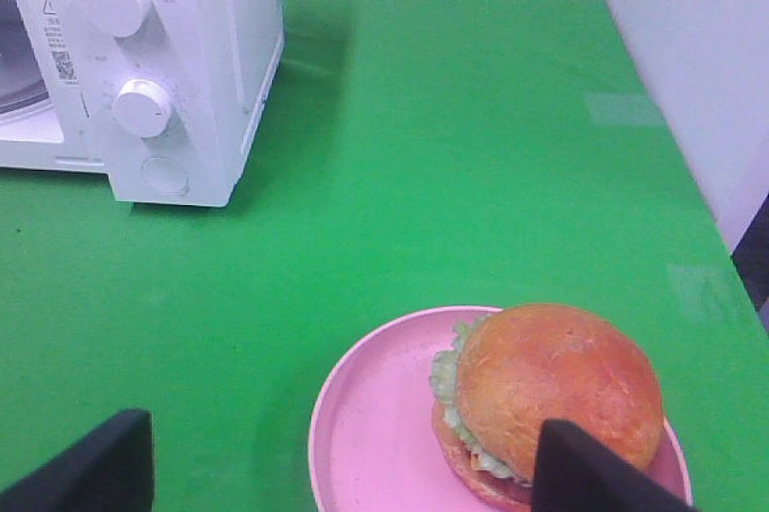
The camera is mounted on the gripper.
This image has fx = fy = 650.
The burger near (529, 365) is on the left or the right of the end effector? Right
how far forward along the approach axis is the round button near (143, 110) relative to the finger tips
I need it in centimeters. 35.7 centimeters
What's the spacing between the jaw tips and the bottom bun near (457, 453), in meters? 0.240 meters
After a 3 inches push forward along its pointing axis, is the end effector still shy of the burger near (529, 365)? Yes
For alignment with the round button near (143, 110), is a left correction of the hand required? Yes
